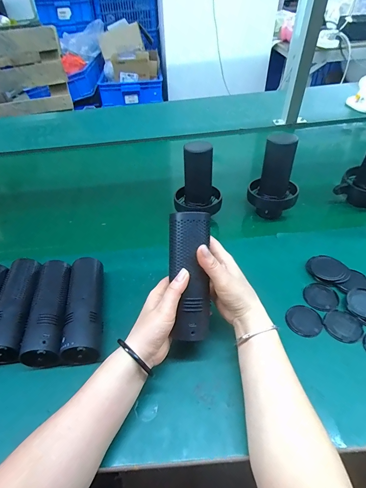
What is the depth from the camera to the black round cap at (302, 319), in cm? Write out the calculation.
Edges: (285, 320), (322, 321)
Physical size across the line of sight ≈ 5.6 cm
Apparent size = √((322 - 285)² + (321 - 320)²) = 37 px
Focal length ≈ 280 px
Depth = focal length · physical size / apparent size = 280 · 5.6 / 37 = 42.4 cm
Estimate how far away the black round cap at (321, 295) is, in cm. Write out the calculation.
Edges: (303, 297), (339, 297)
Physical size across the line of sight ≈ 5.7 cm
Apparent size = 339 - 303 = 36 px
Depth = focal length · physical size / apparent size = 280 · 5.7 / 36 = 44.3 cm
